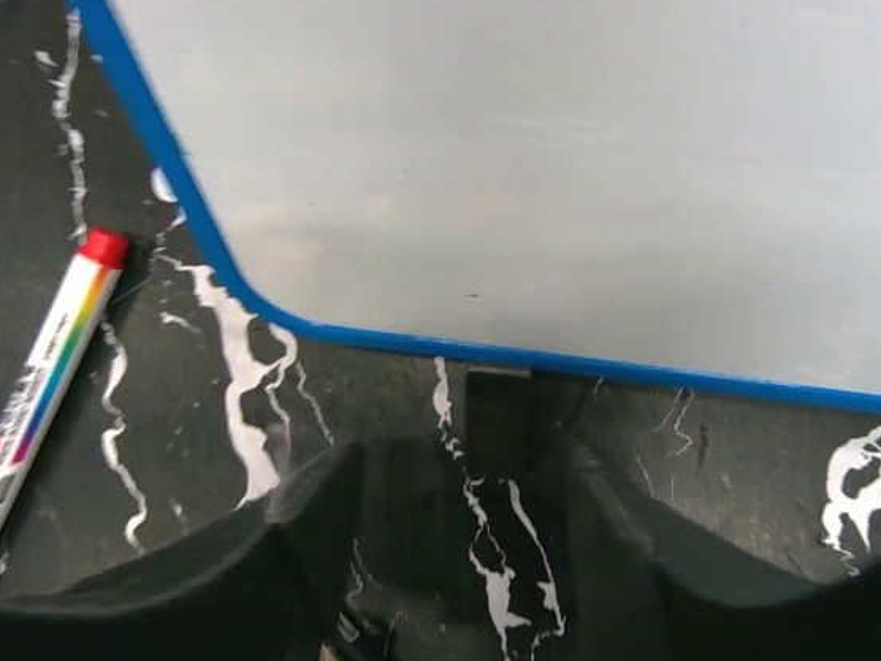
The red cap at x=106, y=244: nearer than 20 centimeters to the end effector's fingertips? Answer in JSON. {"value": true}
